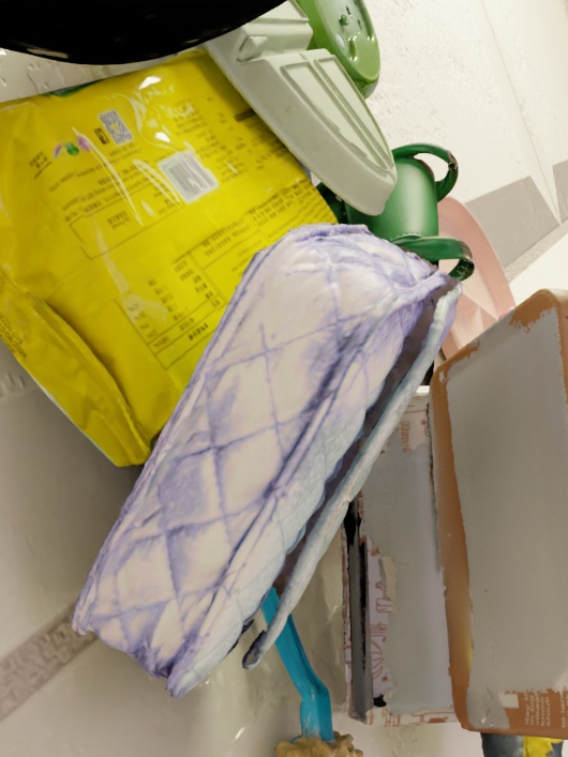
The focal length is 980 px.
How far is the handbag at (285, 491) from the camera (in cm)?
41.1
